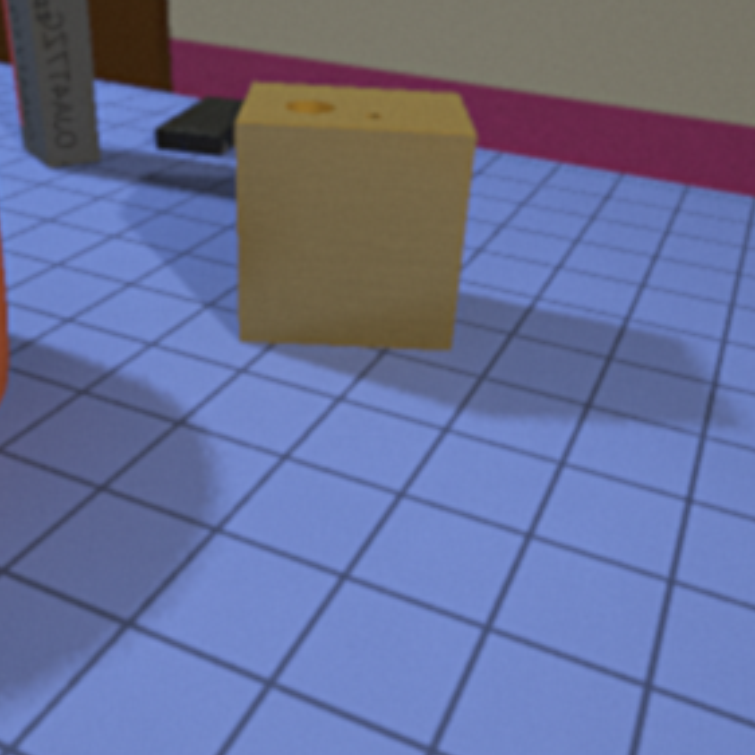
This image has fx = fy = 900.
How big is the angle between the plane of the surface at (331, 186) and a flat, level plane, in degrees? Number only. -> 90
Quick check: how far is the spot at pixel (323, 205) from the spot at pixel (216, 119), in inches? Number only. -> 8.1
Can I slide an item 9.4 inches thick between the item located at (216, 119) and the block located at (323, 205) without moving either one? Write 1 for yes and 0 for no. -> 0
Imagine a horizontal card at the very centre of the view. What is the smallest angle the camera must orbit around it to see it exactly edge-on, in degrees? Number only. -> 30
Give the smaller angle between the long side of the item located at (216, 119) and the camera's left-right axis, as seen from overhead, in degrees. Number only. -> 79
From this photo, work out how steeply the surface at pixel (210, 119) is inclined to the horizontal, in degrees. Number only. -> 1
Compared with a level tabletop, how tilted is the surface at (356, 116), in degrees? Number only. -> 1
